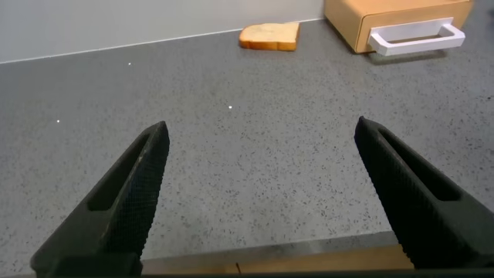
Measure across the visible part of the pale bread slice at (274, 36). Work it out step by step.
True span ≈ 13.1 cm
Edge pixels: (239, 36), (297, 36)
Span in pixels = 297 − 239 = 58 px
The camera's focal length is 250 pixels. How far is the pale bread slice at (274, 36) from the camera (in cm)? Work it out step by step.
Distance = focal length × true span / span in pixels = 250 × 13.1 / 58 = 56.5 cm
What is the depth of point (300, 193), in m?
0.294
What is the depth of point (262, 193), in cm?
29.9
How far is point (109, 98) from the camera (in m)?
0.484
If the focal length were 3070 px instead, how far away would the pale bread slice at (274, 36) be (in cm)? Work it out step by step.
Distance = focal length × true span / span in pixels = 3070 × 13.1 / 58 = 693.4 cm
